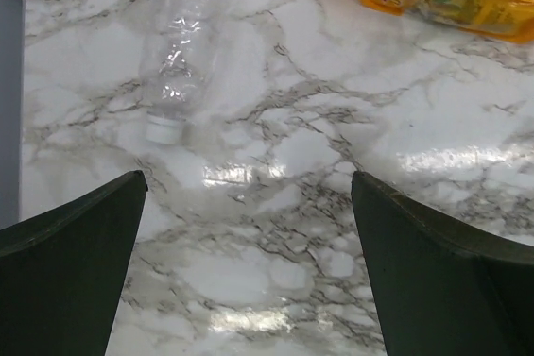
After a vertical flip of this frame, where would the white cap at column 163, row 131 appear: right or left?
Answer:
Left.
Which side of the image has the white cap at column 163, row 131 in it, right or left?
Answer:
Left.
